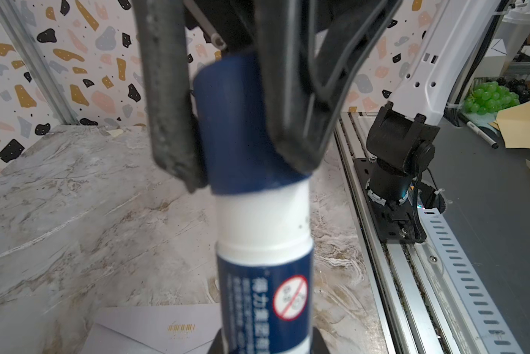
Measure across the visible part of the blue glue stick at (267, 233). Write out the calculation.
Physical size ≈ 2.1 cm
Opposite edges: (217, 239), (309, 229)
Size in pixels = √((309 − 217)² + (239 − 229)²) = 93 px
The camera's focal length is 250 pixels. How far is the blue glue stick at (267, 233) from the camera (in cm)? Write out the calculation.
Distance = focal length × physical size / size in pixels = 250 × 2.1 / 93 = 5.6 cm
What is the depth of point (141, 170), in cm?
52.2
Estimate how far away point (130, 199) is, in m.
0.46
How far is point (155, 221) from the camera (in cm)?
42.8
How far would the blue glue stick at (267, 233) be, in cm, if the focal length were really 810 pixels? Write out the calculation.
Distance = focal length × physical size / size in pixels = 810 × 2.1 / 93 = 18.3 cm
